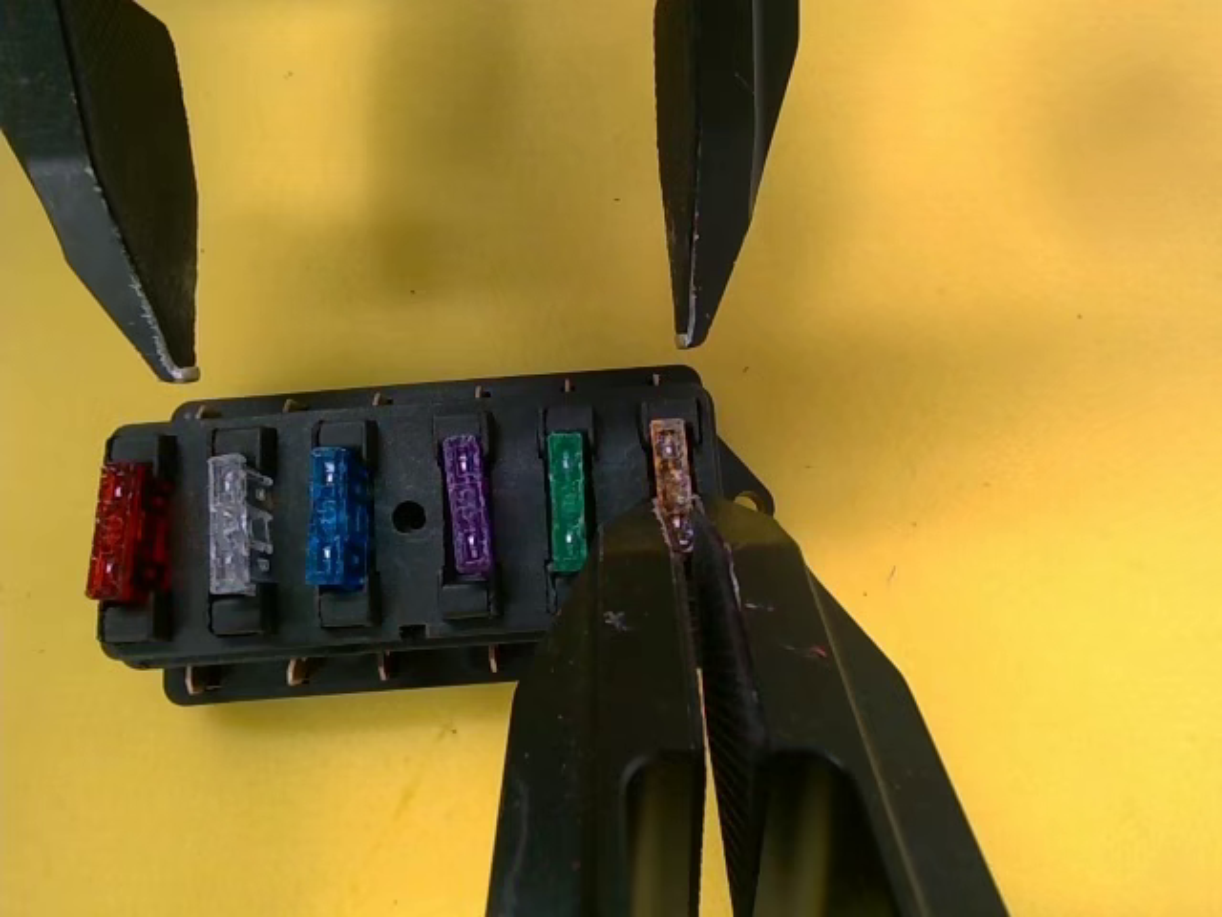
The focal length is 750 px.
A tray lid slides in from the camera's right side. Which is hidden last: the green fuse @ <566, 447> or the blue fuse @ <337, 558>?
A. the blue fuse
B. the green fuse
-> A
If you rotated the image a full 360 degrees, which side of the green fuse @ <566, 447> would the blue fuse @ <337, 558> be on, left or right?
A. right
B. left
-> B
